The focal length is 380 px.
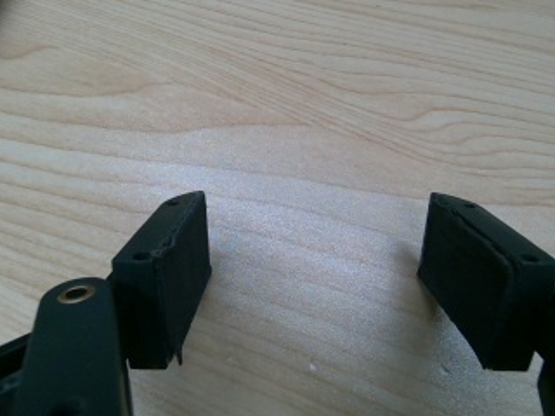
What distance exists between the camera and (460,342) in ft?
0.430

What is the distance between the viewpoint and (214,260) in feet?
0.483

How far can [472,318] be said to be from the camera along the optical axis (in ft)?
0.275

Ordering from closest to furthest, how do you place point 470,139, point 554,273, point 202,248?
point 554,273 < point 202,248 < point 470,139

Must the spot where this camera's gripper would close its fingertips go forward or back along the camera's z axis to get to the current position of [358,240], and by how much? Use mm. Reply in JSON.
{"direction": "forward", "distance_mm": 34}

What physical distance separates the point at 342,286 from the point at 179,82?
11.9 centimetres

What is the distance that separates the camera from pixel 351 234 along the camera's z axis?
0.483 ft

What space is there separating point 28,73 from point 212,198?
4.52 inches

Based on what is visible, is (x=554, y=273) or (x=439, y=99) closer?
(x=554, y=273)

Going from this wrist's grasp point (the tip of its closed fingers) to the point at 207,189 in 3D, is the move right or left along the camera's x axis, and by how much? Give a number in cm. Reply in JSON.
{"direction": "left", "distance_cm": 4.0}

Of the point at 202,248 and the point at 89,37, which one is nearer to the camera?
the point at 202,248

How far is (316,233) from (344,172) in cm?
2.9

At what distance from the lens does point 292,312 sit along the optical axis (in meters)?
0.139

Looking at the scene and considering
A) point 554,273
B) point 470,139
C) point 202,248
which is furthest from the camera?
point 470,139

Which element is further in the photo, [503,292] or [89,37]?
[89,37]

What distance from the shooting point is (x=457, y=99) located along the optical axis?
6.47 inches

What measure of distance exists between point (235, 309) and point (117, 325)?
8.1 centimetres

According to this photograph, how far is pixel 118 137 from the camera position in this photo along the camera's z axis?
6.63 inches

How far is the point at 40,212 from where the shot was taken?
157mm

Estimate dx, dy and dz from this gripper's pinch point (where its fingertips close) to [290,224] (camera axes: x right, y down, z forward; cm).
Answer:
(-0.6, 0.0, 3.8)

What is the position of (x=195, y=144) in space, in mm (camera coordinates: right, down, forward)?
(-36, -28, 165)

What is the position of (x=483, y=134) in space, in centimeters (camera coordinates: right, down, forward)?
(8.7, -3.1, 15.7)

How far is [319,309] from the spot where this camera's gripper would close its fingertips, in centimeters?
4.1

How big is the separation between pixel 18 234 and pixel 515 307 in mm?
173

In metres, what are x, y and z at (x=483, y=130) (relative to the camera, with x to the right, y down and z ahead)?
(0.088, -0.033, 0.158)

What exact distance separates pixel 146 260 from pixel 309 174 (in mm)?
97

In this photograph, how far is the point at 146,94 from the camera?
0.577 feet
